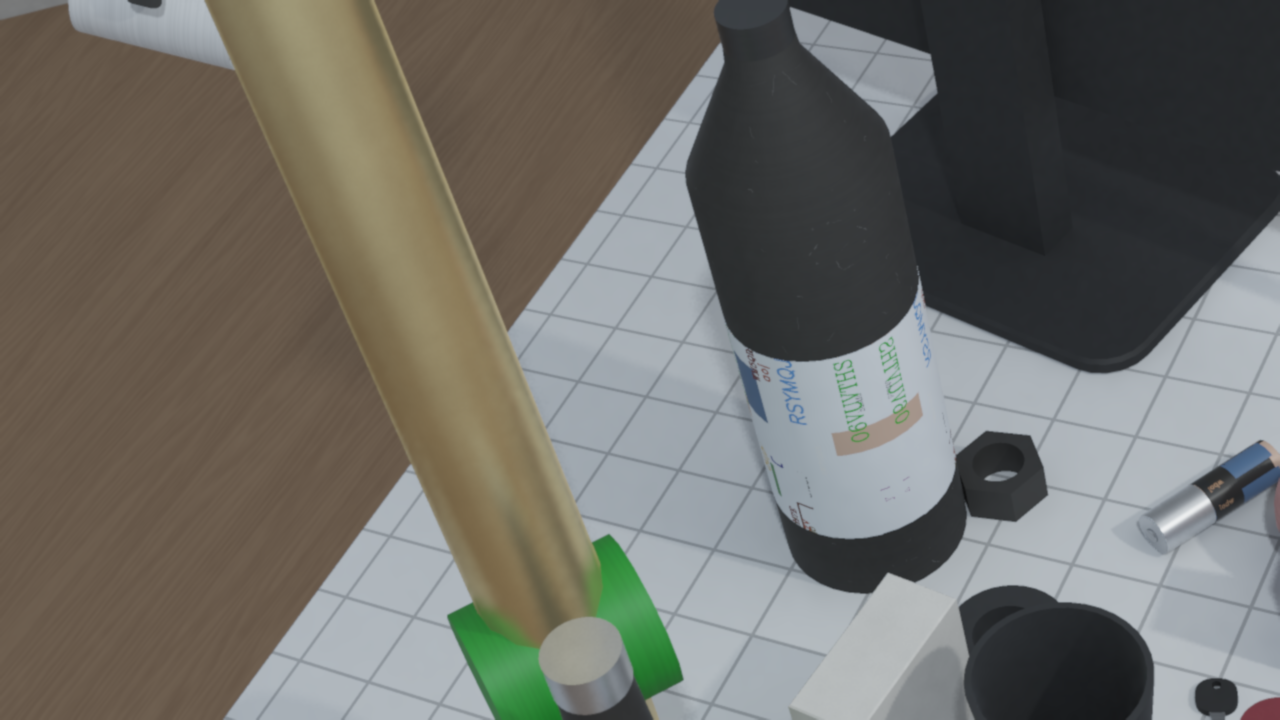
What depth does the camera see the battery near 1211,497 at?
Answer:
I'd estimate 1.089 metres.
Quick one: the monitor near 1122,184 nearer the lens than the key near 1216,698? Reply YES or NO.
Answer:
NO
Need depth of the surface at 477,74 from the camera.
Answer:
Roughly 2.964 metres from the viewpoint.
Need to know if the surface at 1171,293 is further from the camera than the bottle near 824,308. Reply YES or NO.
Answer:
YES
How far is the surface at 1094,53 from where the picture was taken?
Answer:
Its depth is about 1.155 metres.
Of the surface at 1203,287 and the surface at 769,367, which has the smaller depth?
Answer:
It's the surface at 769,367.
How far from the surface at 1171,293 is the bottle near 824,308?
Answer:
Just about 0.283 metres.
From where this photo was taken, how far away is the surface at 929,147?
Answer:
I'd say 1.329 metres.
